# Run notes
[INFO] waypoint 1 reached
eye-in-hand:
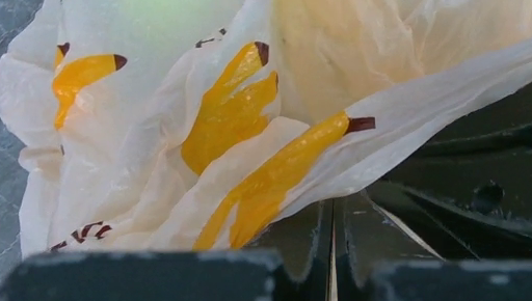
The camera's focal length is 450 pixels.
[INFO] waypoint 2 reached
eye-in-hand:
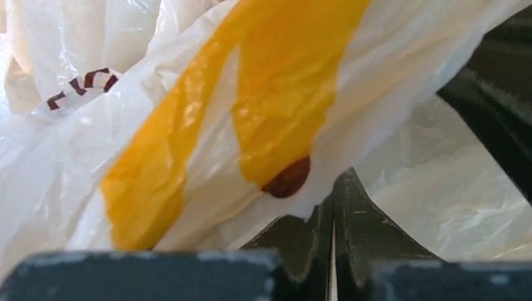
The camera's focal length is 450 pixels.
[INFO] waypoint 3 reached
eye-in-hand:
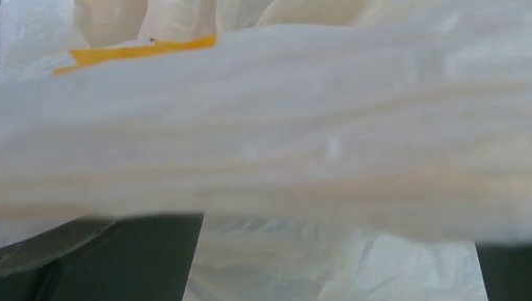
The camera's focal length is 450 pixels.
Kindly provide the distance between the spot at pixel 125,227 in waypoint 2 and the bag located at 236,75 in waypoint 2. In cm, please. 3.5
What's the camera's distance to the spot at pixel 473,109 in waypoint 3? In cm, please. 10.5
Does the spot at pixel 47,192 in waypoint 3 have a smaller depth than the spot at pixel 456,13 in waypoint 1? yes
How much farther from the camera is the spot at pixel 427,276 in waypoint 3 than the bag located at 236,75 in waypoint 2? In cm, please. 11.0
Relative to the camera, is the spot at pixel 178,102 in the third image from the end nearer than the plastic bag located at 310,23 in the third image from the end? yes
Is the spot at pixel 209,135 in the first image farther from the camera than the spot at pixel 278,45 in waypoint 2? yes
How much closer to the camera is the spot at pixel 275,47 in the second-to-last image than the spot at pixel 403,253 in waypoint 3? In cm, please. 11.2
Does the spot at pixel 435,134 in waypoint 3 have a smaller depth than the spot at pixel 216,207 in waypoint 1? yes
